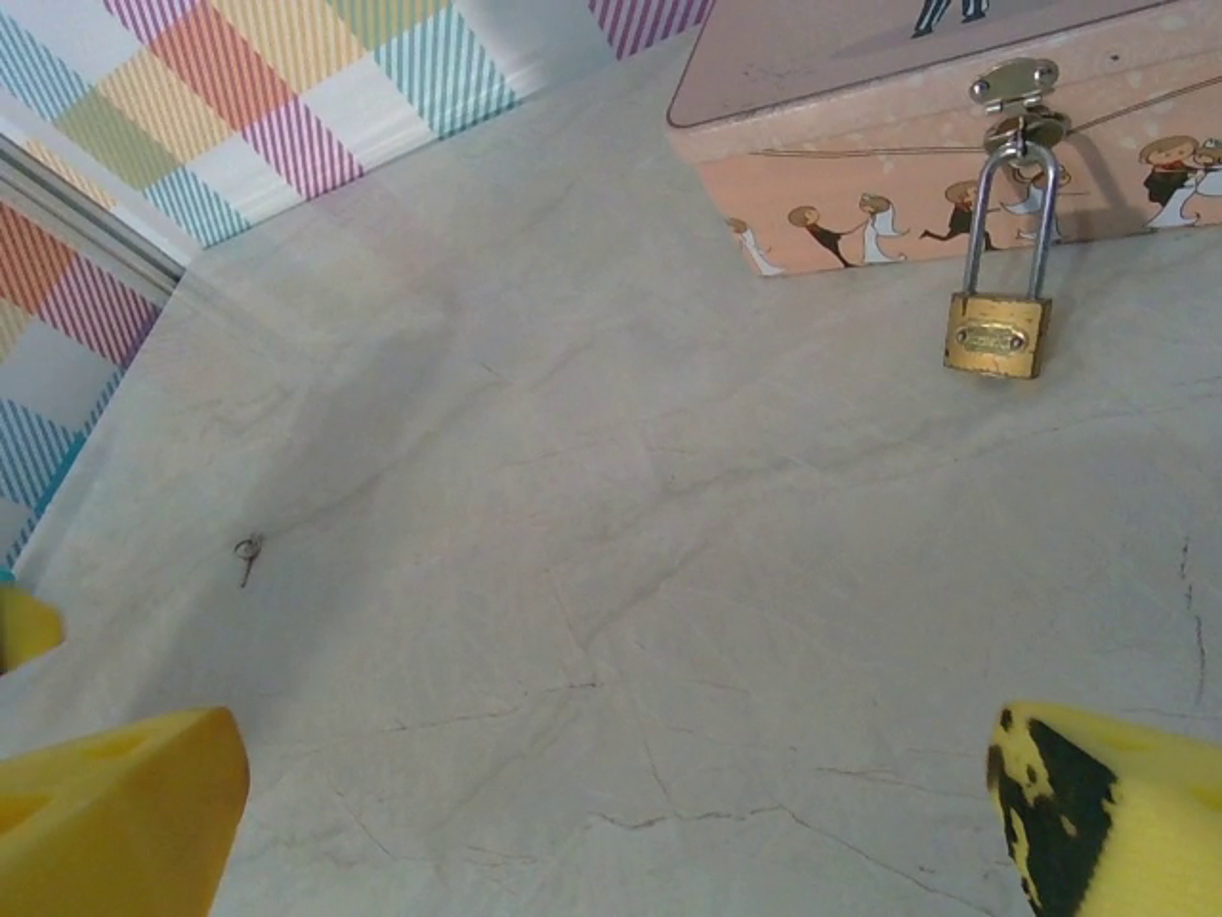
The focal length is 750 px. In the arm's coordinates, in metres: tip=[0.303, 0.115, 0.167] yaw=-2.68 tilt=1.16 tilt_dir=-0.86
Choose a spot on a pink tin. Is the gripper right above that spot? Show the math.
Pink tin: at (860, 77)
Going straight down, the gripper lands at: (899, 886)
Error right in the picture ≈ 0.059 m (as if seen from straight overhead; perspective puts the point's pixel left of the landing spot)
Error up in the picture ≈ 0.217 m
Picture right, in the arm's axes = (cos(yaw), sin(yaw)) = (cos(-2.68), sin(-2.68)) = (-0.895, -0.445)
Picture up, in the arm's axes = (-sin(yaw), cos(yaw)) = (0.445, -0.895)
Move = error right × picture right + error up × picture up = 0.059 × (-0.895, -0.445) + 0.217 × (0.445, -0.895) = (0.044, -0.220) m
Goal = tip + move = (0.303, 0.115) + (0.044, -0.220) = (0.347, -0.105) m
Distance to move = √(0.044² + (-0.220)²) = 0.224 m
Lined up (within 0.02 m)? 0.224 ≥ 0.02, so no
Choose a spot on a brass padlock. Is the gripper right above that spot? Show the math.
Brass padlock: at (997, 329)
Going straight down, the gripper lands at: (899, 886)
Error right in the picture ≈ 0.073 m
Error up in the picture ≈ 0.153 m
Picture right, in the arm's axes = (cos(yaw), sin(yaw)) = (cos(-2.68), sin(-2.68)) = (-0.895, -0.445)
Picture up, in the arm's axes = (-sin(yaw), cos(yaw)) = (0.445, -0.895)
Move = error right × picture right + error up × picture up = 0.073 × (-0.895, -0.445) + 0.153 × (0.445, -0.895) = (0.003, -0.169) m
Goal = tip + move = (0.303, 0.115) + (0.003, -0.169) = (0.306, -0.054) m
Distance to move = √(0.003² + (-0.169)²) = 0.169 m
Lined up (within 0.02 m)? 0.169 ≥ 0.02, so no
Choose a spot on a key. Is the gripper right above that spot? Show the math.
Key: at (247, 556)
Going straight down, the gripper lands at: (899, 886)
Error right in the picture ≈ -0.341 m
Error up in the picture ≈ 0.197 m
Picture right, in the arm's axes = (cos(yaw), sin(yaw)) = (cos(-2.68), sin(-2.68)) = (-0.895, -0.445)
Picture up, in the arm's axes = (-sin(yaw), cos(yaw)) = (0.445, -0.895)
Move = error right × picture right + error up × picture up = -0.341 × (-0.895, -0.445) + 0.197 × (0.445, -0.895) = (0.393, -0.025) m
Goal = tip + move = (0.303, 0.115) + (0.393, -0.025) = (0.696, 0.090) m
Distance to move = √(0.393² + (-0.025)²) = 0.394 m
Lined up (within 0.02 m)? 0.394 ≥ 0.02, so no
